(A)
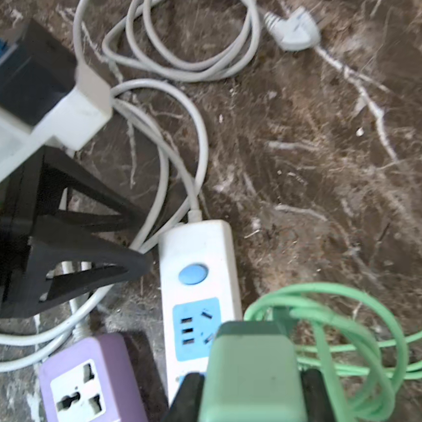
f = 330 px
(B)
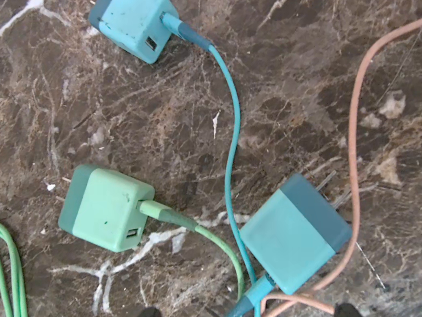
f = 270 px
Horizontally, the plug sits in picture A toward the right.
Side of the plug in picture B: left.
